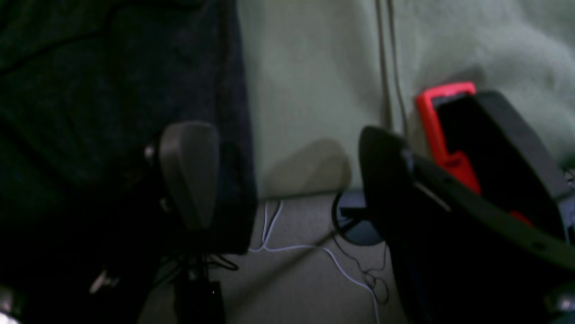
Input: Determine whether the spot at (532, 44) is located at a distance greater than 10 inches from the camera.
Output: Nope
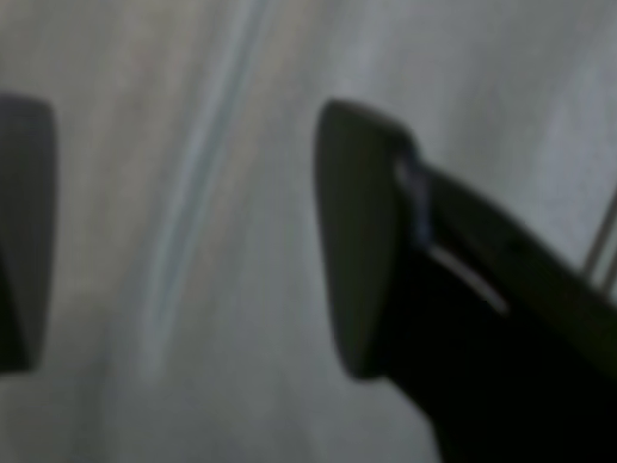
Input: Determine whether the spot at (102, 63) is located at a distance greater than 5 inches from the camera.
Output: Yep
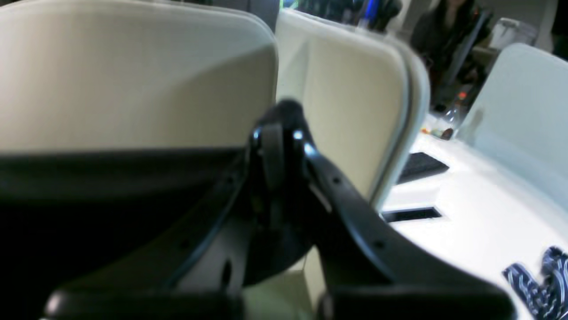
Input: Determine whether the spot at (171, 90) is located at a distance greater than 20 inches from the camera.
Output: Nope
